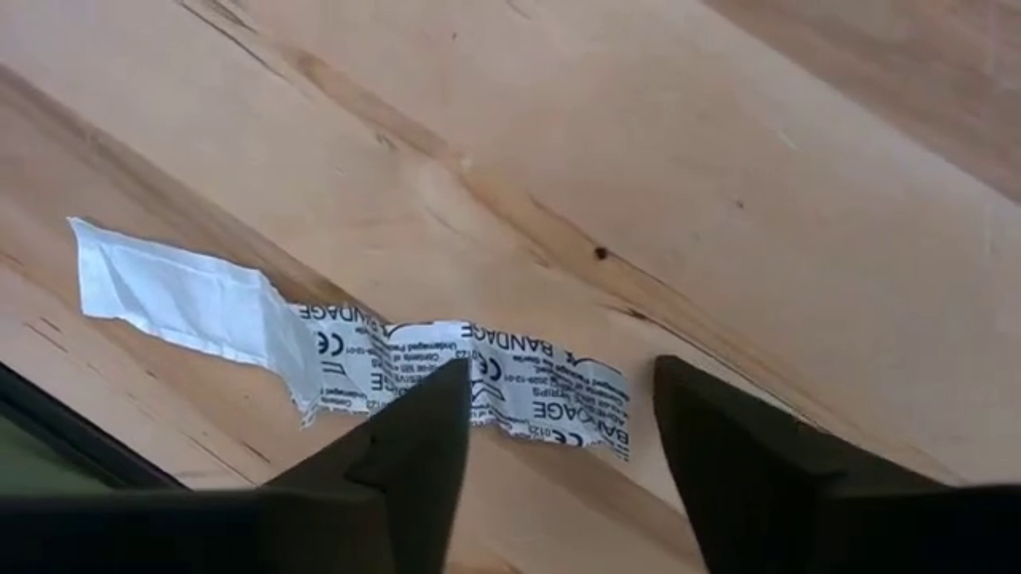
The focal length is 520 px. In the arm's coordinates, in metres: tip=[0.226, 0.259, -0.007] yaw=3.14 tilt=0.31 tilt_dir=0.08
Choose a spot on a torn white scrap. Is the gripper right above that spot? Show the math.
Torn white scrap: pixel (200, 302)
Where the gripper would land: (574, 365)
Offset right in the image ≈ -0.097 m
Offset up in the image ≈ 0.004 m
Image right, in the arm's axes = (cos(yaw), sin(yaw)) = (cos(3.14), sin(3.14)) = (-1.000, 0.002)
Image up, in the arm's axes = (-sin(yaw), cos(yaw)) = (-0.002, -1.000)
Move = offset right × image right + offset up × image up = -0.097 × (-1.000, 0.002) + 0.004 × (-0.002, -1.000) = (0.097, -0.004) m
New position = tip + move = (0.226, 0.259) + (0.097, -0.004) = (0.323, 0.255) m
Distance to move = √(0.097² + (-0.004)²) = 0.097 m
Lined up (within 0.02 m)? 0.097 ≥ 0.02, so no
